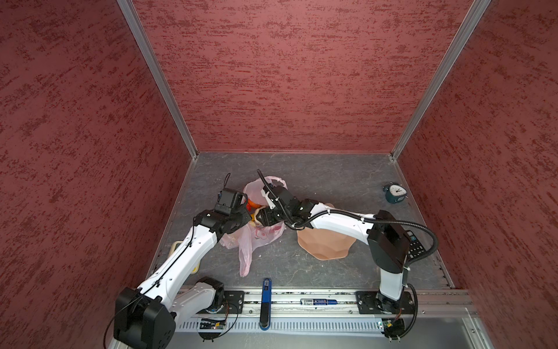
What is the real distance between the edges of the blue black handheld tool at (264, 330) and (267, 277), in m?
0.156
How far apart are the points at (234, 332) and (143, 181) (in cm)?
64.6
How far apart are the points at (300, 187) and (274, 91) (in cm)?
48.1
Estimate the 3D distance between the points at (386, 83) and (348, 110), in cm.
19.7
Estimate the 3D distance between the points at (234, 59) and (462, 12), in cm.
85.0
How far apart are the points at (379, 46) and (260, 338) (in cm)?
113.7
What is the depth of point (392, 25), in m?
0.771
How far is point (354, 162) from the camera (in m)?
1.207
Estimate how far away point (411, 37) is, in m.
0.803
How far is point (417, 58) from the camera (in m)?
0.870
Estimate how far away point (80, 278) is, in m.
0.579
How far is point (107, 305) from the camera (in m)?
0.662
